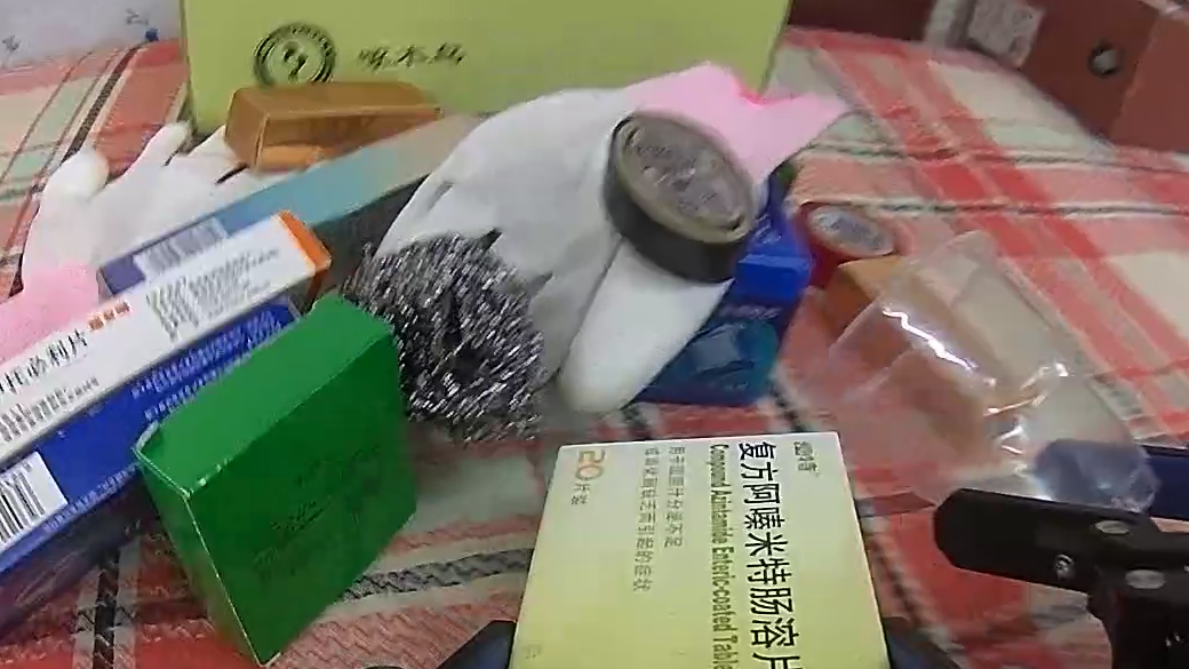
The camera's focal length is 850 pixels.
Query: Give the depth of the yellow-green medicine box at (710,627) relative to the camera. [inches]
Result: It's 5.6in away.
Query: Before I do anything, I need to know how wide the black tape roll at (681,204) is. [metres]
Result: roughly 0.040m
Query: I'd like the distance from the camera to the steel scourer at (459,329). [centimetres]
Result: Maybe 18.3cm.
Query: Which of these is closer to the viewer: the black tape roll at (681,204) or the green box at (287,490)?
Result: Going with the green box.
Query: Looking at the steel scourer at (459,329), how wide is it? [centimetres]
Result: I'd say 3.5cm.
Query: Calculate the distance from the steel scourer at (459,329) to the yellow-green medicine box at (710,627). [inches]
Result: It's about 3.5in.
